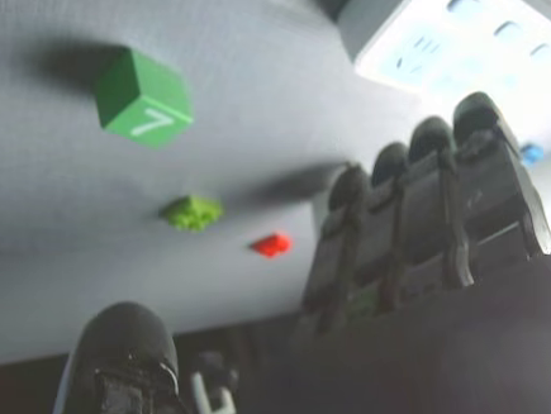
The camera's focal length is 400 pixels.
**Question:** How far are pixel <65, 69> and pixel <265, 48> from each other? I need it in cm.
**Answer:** 11.6

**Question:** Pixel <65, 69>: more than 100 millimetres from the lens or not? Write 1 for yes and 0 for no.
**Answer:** 1

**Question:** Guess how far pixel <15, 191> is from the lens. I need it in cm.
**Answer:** 32.5

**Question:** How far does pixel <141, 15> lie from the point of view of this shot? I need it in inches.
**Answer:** 8.9

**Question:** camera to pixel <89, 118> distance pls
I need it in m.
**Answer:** 0.282

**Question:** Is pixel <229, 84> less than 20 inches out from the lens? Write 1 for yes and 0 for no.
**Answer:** 1

